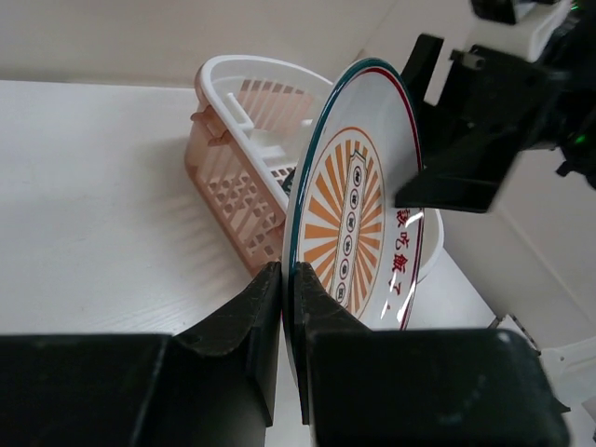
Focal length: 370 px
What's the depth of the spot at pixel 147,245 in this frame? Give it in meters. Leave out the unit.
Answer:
0.471
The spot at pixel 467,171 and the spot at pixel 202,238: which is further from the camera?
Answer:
spot at pixel 202,238
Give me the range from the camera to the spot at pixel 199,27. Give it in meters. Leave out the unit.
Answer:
0.615
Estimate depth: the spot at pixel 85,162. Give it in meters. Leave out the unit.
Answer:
0.490
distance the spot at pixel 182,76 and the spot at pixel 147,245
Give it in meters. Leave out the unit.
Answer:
0.375
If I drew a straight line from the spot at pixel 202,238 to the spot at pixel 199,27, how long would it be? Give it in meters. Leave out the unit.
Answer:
0.371
